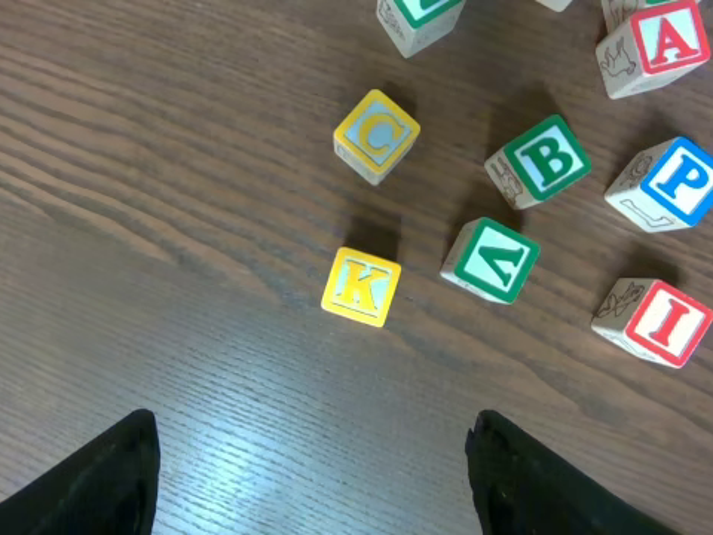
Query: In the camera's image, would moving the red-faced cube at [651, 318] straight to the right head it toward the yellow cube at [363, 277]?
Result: no
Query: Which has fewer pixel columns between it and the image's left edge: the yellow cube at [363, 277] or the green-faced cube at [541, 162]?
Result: the yellow cube
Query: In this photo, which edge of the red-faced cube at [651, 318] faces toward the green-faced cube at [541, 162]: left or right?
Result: left
